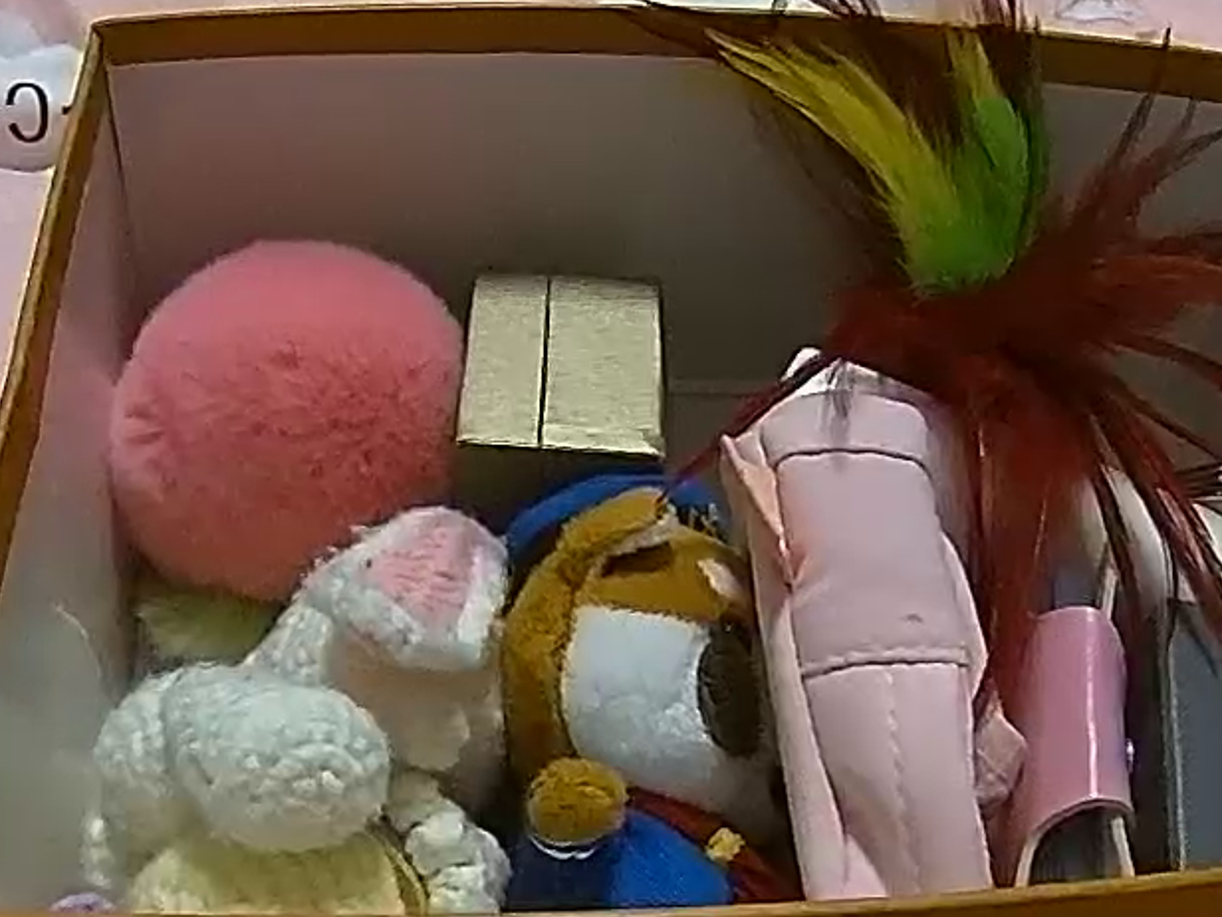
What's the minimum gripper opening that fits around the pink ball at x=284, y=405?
7.0 centimeters
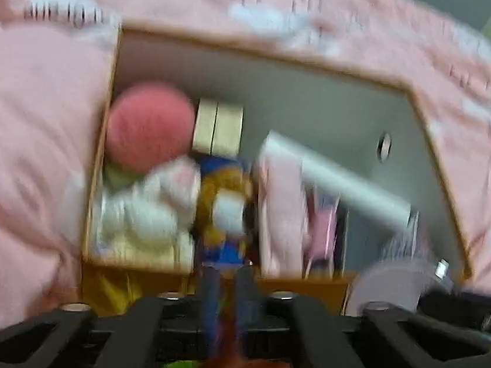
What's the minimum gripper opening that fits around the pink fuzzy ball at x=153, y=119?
7.1 centimeters
